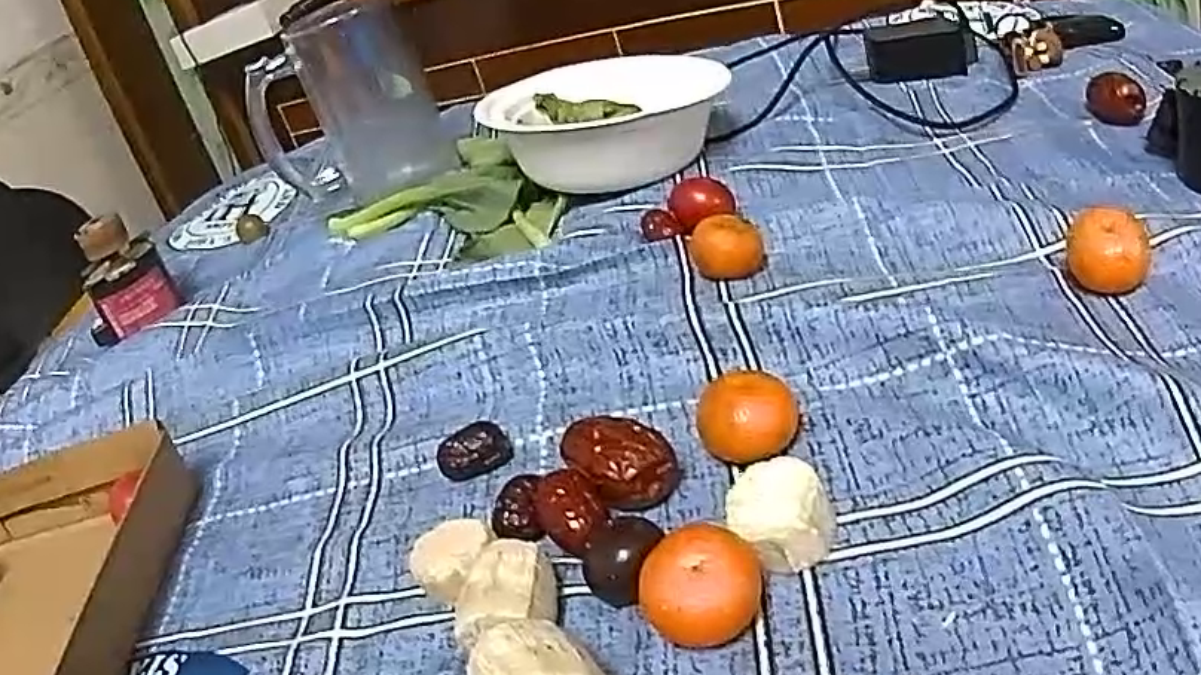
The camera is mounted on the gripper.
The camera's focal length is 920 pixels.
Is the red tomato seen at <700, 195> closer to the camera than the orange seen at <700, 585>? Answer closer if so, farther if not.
farther
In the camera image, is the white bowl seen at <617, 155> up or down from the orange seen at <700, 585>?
up
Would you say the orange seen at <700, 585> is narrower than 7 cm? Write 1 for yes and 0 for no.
1
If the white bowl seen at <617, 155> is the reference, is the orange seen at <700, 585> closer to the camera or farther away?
closer
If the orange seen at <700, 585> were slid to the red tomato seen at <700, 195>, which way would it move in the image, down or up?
up
